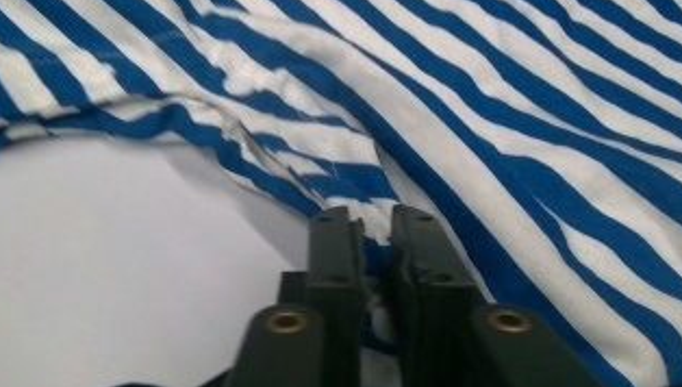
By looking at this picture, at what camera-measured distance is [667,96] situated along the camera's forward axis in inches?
6.17

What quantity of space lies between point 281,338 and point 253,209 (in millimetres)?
70

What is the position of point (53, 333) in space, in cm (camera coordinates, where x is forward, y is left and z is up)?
(11.1, 7.0, -3.4)

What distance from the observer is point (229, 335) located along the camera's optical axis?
0.112 m

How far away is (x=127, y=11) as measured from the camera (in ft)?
0.511

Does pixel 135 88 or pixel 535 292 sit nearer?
pixel 535 292

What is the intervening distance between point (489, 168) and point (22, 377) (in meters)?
0.115

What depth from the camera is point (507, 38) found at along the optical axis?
16.8 centimetres

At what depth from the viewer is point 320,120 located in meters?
0.125

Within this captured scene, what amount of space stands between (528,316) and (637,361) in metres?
0.031

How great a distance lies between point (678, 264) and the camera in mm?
116

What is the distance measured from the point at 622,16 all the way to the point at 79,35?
192 mm

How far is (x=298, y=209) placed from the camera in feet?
0.385

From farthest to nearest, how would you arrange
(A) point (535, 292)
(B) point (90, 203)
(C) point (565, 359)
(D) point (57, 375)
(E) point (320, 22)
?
(E) point (320, 22) > (B) point (90, 203) > (D) point (57, 375) > (A) point (535, 292) > (C) point (565, 359)

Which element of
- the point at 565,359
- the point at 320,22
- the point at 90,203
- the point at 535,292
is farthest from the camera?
the point at 320,22

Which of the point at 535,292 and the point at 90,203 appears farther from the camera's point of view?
the point at 90,203

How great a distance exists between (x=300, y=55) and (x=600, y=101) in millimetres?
97

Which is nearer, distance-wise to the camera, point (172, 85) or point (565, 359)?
point (565, 359)

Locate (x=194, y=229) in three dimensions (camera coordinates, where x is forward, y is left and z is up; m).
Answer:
(0.127, 0.040, -0.010)

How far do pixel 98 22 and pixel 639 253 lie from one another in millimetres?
174

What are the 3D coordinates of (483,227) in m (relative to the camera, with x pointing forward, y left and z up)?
(0.091, -0.027, -0.007)

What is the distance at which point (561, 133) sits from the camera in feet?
0.476

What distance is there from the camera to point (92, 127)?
0.141 metres
